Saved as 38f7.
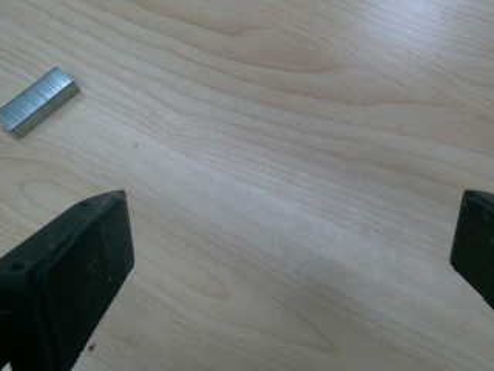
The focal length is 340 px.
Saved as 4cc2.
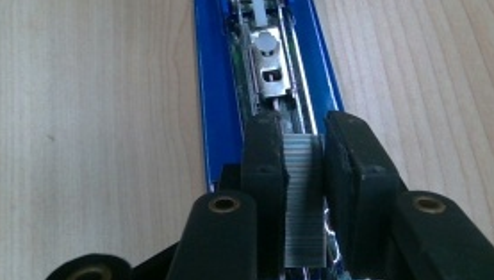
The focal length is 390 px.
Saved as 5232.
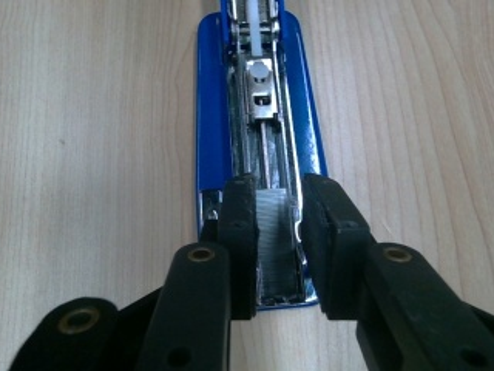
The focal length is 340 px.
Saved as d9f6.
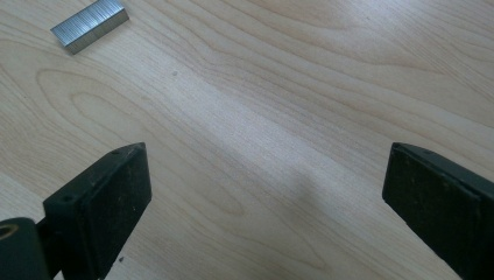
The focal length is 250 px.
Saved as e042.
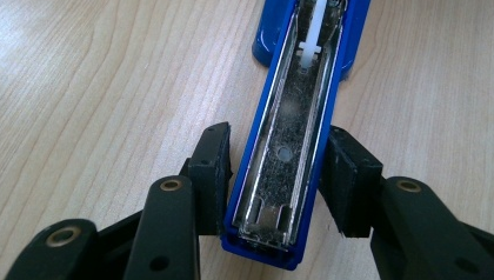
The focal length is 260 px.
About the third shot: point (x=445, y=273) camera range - 15 cm.
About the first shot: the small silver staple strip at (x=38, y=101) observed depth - 16 cm.
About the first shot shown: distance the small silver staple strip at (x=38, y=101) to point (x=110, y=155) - 4 cm.
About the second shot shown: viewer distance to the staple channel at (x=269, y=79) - 13 cm.
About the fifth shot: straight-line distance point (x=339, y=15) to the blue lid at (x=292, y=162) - 6 cm.
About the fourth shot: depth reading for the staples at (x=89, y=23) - 13 cm.
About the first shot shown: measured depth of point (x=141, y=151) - 16 cm.
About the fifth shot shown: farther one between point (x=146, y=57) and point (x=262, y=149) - Point (x=146, y=57).
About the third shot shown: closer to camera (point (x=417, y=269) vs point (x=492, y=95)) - Point (x=417, y=269).
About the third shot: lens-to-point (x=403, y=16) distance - 17 cm.
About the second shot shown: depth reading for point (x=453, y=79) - 16 cm.
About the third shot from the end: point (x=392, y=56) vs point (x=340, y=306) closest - Point (x=340, y=306).
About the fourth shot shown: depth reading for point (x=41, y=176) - 12 cm.
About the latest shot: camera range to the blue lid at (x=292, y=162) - 8 cm.
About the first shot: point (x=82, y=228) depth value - 7 cm.
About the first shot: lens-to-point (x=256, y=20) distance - 19 cm.
